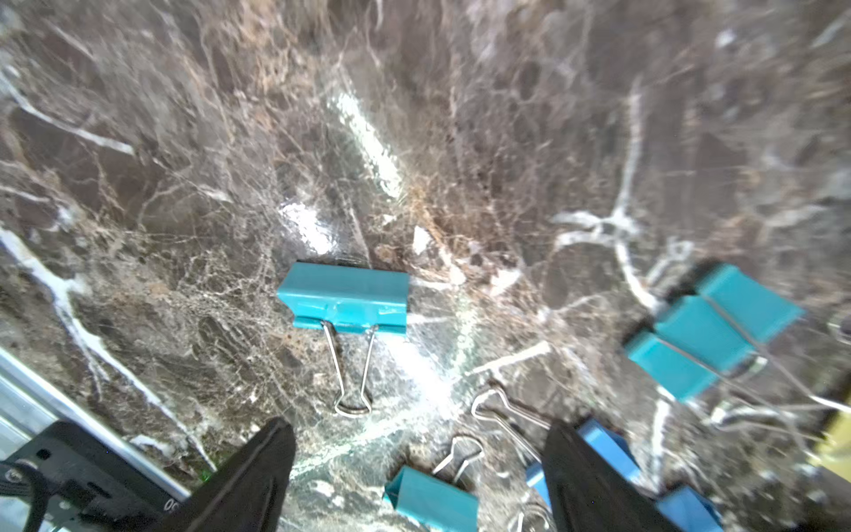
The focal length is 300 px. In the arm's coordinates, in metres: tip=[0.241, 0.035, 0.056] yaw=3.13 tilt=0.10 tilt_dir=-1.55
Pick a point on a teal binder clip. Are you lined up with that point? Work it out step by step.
Teal binder clip: at (427, 499)
Spot straight below the gripper: (416, 338)
Offset right in the image ≈ 0.005 m
Offset up in the image ≈ -0.090 m
Image right, in the arm's axes = (cos(yaw), sin(yaw)) = (cos(3.13), sin(3.13)) = (-1.000, 0.012)
Image up, in the arm's axes = (-sin(yaw), cos(yaw)) = (-0.012, -1.000)
Move = offset right * image right + offset up * image up = 0.005 * (-1.000, 0.012) + (-0.090) * (-0.012, -1.000) = (-0.004, 0.090) m
Goal = tip + move = (0.241, 0.035) + (-0.004, 0.090) = (0.237, 0.125) m
Length of the move = sqrt((-0.004)^2 + 0.090^2) = 0.090 m
Lined up (within 0.02 m)? 0.090 >= 0.02, so no
